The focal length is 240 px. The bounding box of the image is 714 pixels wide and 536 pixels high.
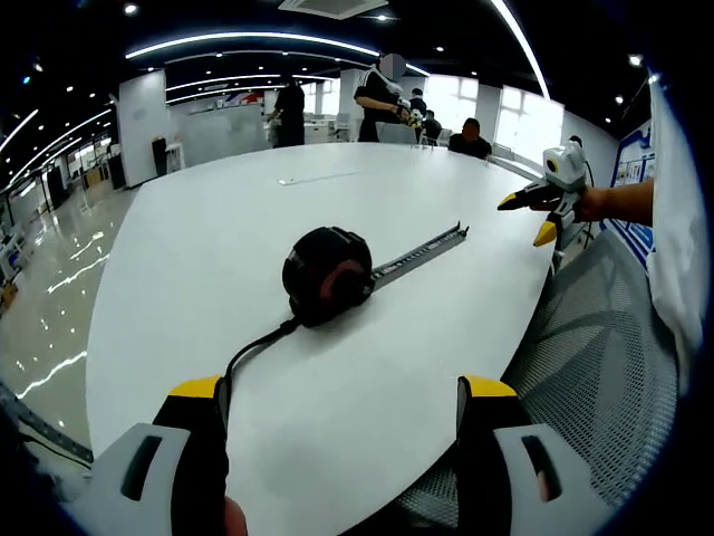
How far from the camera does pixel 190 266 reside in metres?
0.279

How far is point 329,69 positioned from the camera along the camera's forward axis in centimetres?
458.6

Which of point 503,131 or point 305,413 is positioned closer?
point 305,413

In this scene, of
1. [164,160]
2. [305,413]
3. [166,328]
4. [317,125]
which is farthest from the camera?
[317,125]

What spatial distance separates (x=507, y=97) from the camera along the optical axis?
345.1cm

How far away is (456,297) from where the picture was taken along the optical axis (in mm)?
274

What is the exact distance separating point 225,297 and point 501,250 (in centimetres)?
45.5

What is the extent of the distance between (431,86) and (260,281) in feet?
22.536

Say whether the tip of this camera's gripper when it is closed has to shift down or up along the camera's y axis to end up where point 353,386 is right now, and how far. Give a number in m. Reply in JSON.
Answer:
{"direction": "down", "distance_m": 0.036}

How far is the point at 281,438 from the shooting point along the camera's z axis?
13.7 centimetres

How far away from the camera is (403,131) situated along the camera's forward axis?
142.9 centimetres

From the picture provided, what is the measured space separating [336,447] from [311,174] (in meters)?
0.657

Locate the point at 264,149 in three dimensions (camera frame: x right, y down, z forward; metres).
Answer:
(-0.460, -0.636, 1.047)

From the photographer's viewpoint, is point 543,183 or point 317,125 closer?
point 543,183

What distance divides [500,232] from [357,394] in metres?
0.464

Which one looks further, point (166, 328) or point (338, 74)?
point (338, 74)

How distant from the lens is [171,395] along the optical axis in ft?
0.220

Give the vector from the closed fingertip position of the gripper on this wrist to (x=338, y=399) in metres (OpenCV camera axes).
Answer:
(-0.016, 0.043, 0.053)

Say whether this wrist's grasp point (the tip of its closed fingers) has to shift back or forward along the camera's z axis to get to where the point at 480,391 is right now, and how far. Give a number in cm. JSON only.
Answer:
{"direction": "back", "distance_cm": 2.8}

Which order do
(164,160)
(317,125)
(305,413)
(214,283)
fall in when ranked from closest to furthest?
(305,413) < (214,283) < (164,160) < (317,125)

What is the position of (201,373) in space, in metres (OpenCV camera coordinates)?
(-0.137, 0.091, 0.165)

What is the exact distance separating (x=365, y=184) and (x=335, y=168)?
0.623 feet

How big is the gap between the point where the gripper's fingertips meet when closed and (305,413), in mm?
77

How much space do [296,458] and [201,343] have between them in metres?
0.141

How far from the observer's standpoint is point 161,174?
251.2 cm

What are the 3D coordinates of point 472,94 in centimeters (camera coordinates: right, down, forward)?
(286.9, -428.0, 395.8)

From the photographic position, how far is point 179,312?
21.5 centimetres
